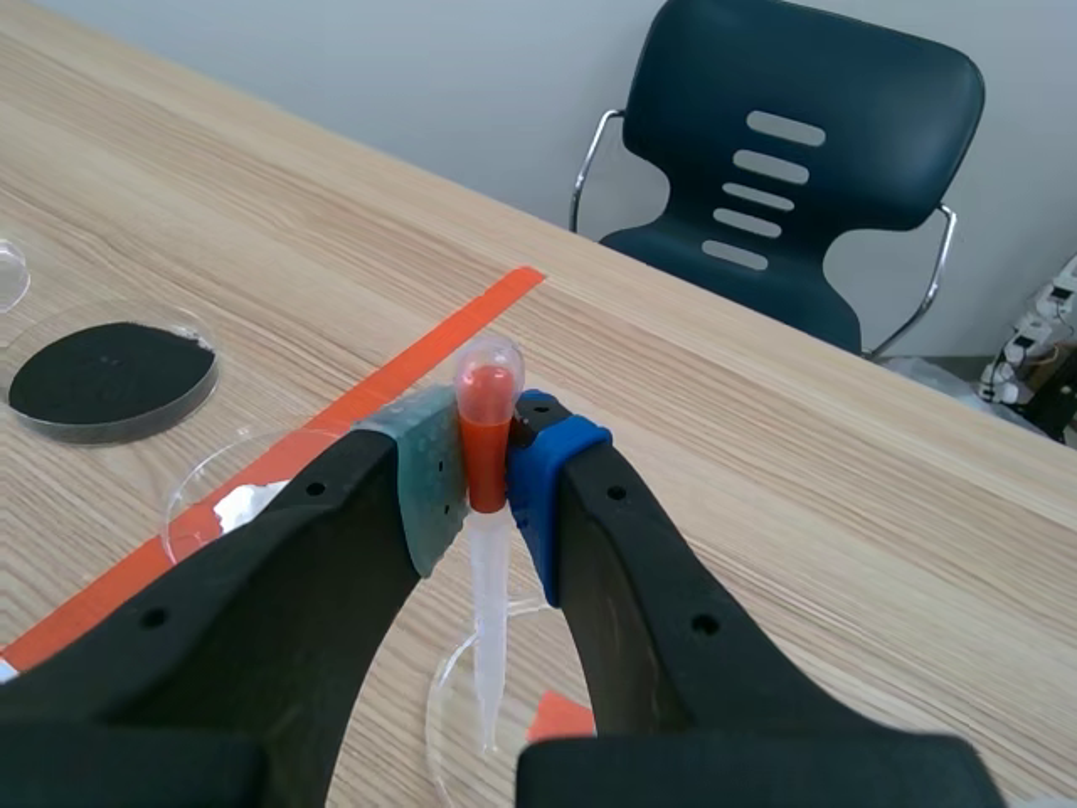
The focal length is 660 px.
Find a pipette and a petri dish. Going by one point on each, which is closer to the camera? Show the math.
Pipette: pixel (492, 362), depth ≈ 9.9 cm
Petri dish: pixel (241, 472), depth ≈ 28.0 cm
Compare the depths: 9.9 < 28.0
Closer: pipette
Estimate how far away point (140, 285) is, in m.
0.358
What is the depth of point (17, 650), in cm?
21.5
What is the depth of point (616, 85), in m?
1.055
